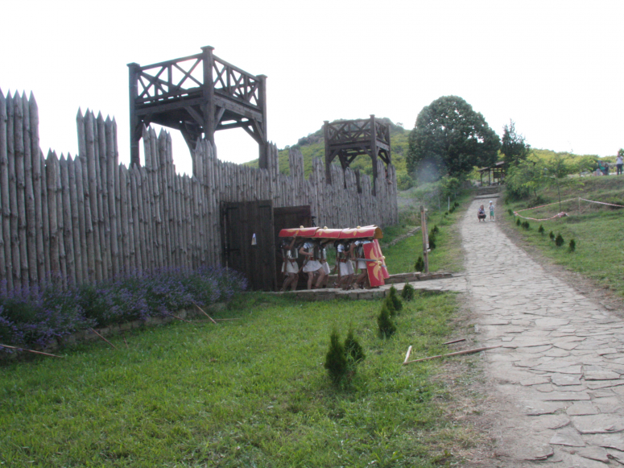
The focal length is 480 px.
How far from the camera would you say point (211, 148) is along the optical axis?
32.2ft

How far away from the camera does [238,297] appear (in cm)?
885

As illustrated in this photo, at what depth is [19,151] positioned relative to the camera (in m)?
6.24

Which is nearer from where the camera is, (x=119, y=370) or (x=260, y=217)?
(x=119, y=370)

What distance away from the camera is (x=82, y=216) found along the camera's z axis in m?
7.02

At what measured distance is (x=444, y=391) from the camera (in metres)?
4.09

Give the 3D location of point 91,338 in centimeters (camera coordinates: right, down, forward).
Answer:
(-274, 130, 598)

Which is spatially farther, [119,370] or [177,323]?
[177,323]

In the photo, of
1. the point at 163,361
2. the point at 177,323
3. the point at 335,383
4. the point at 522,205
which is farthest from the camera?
the point at 522,205

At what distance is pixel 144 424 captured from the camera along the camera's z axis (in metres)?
3.59

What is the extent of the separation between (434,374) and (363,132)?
54.1ft

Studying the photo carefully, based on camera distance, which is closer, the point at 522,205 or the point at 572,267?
the point at 572,267

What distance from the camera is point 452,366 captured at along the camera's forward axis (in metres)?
4.74

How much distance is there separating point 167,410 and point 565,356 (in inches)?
152

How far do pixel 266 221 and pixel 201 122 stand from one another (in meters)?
2.94

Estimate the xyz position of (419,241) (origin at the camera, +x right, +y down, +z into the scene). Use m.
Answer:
(4.32, 0.29, 18.88)

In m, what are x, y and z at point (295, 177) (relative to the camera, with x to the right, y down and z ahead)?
(-0.43, -1.52, 12.87)

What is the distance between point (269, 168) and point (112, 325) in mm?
6279

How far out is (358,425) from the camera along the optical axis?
358 cm

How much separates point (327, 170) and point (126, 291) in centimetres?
1005

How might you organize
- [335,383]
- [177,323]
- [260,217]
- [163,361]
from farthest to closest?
[260,217] > [177,323] > [163,361] > [335,383]

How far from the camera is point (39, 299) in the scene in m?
5.62

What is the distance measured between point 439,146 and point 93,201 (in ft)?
145
